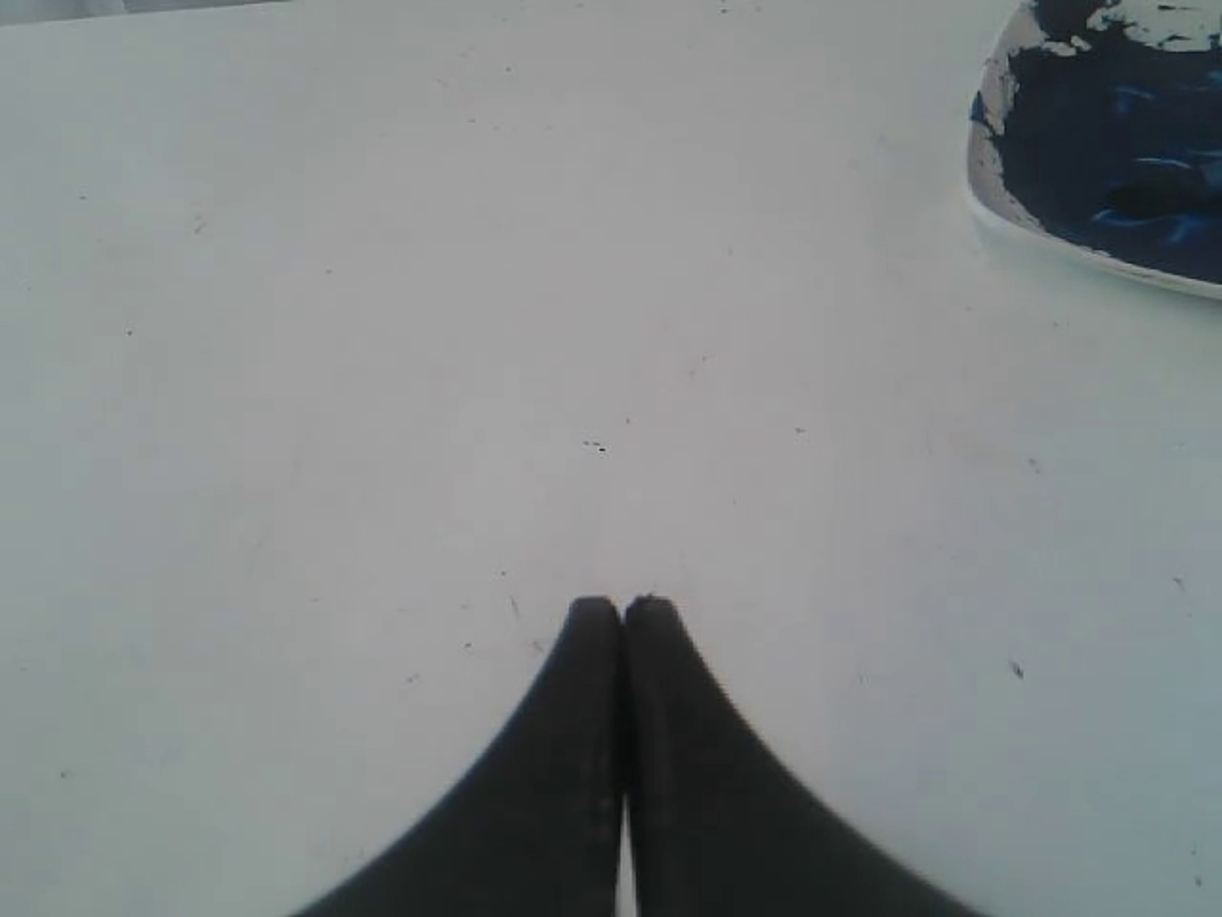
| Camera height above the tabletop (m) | 0.241 |
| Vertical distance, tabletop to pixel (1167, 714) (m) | 0.000 |
